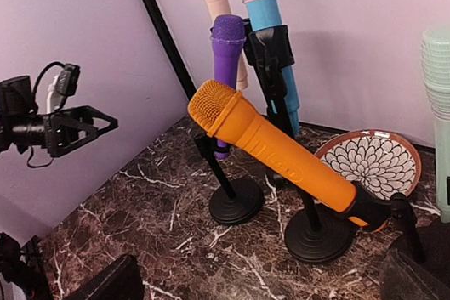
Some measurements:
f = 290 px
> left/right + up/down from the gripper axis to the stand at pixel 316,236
3.3 in to the right, 9.8 in down.
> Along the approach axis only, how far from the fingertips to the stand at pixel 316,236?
About 9.7 in.
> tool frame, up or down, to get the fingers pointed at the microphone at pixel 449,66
Up.
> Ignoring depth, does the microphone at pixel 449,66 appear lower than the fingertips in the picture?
No.
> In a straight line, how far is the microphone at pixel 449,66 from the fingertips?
Approximately 6.8 in.
